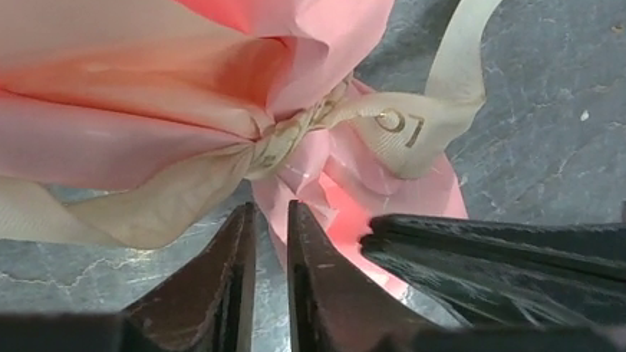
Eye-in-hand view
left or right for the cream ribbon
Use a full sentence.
In this image, the cream ribbon sits on the gripper's right.
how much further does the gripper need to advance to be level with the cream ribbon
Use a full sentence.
Moving straight along its axis, the tool tip reaches the level of the cream ribbon after 4.3 centimetres.
